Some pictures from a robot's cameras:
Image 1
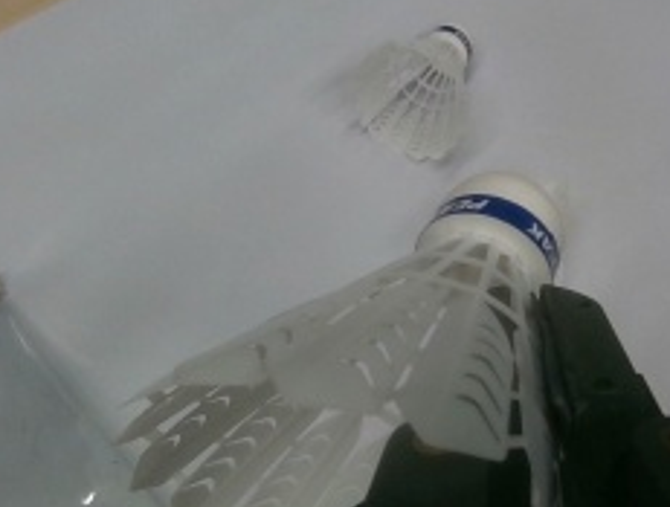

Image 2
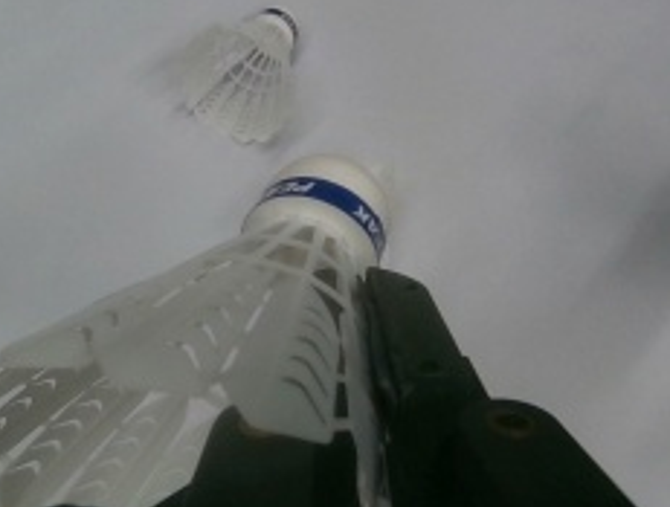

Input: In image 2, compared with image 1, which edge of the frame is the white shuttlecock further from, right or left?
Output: Right
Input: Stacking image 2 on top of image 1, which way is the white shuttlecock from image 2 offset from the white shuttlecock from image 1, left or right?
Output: Left
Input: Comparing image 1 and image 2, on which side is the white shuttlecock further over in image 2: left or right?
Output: Left
